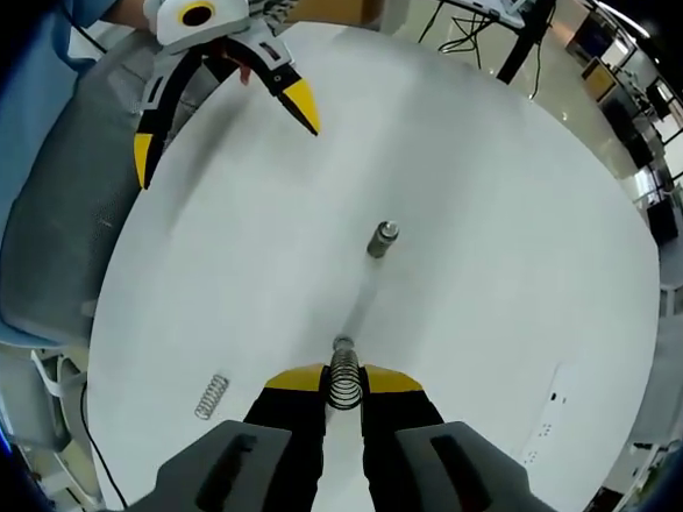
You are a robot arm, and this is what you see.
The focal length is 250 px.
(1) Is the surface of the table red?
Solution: No, the surface of the table is not red.
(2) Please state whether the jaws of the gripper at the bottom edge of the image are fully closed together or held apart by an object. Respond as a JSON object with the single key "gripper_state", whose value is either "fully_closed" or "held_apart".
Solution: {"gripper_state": "held_apart"}
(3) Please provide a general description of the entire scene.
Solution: The photograph shows a white, rounded table in an indoor workspace, viewed from above through a wide-angle lens. Small metal items are present on and above the table, and black grippers with yellow tips appear at the bottom and the upper left. Chairs, cables and other furniture are visible around the table.
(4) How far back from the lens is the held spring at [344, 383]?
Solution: Depth: 10.3 centimeters.
